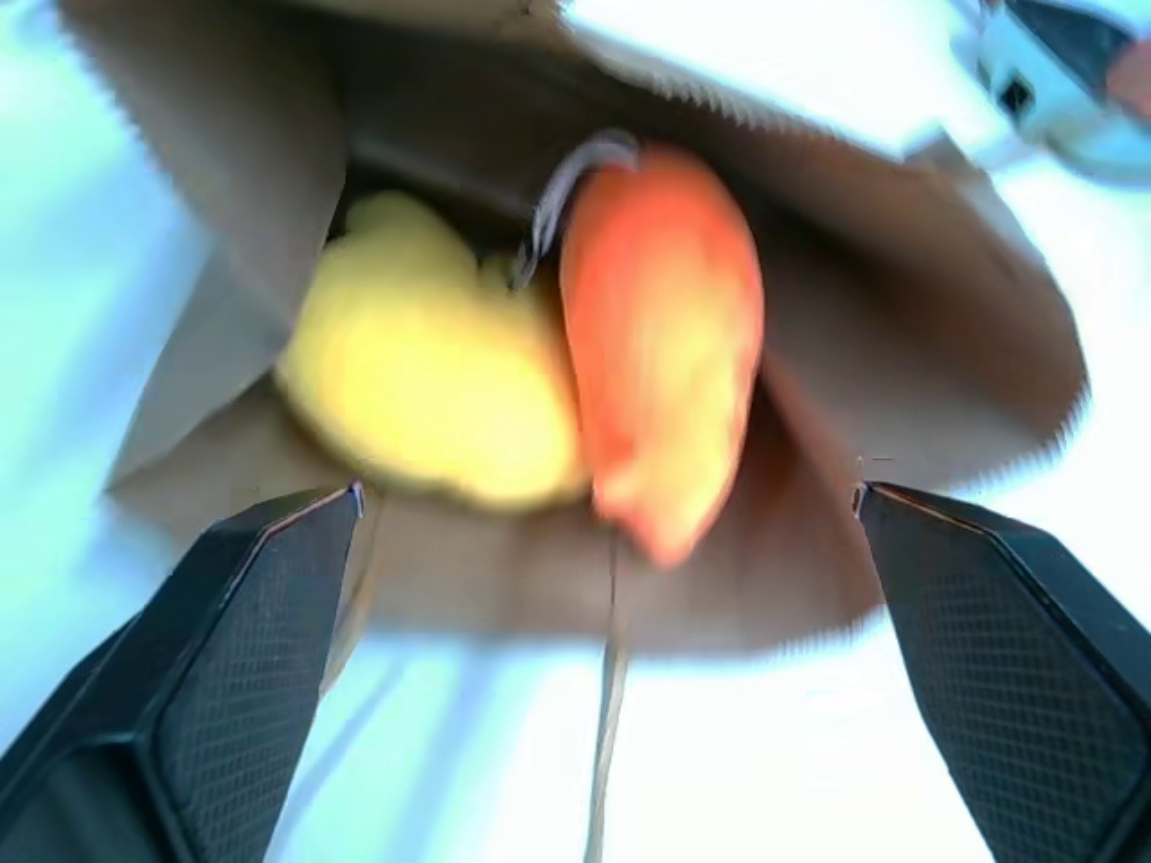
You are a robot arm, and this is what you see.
**What distance separates the orange toy seen at (x=666, y=342) from the yellow toy seen at (x=423, y=385), in centimetres? Just the number.**
5.7

**Please report the distance between the lens and the yellow toy seen at (x=423, y=385). (Unit: centimetres) Just the number.**
16.5

**Please tell me the depth of the orange toy seen at (x=666, y=342) as seen from the camera. (Unit: centimetres) Just the number.**
15.8

**Whats the length of the orange toy seen at (x=666, y=342)
(Unit: centimetres) Just the number.**
9.9

**the orange toy seen at (x=666, y=342) how wide
(Unit: centimetres) Just the number.**
4.4

